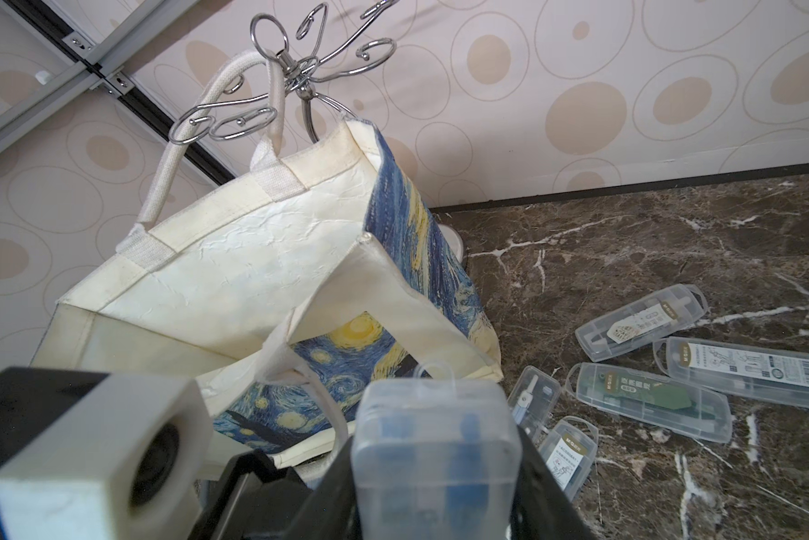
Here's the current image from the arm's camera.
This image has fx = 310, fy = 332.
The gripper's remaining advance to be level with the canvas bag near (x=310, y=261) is 25.8 cm.
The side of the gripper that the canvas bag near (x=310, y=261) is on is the left.
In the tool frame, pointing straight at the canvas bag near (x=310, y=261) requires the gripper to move down.
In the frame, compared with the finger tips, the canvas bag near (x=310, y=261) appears higher.
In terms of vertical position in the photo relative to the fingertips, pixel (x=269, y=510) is further down.
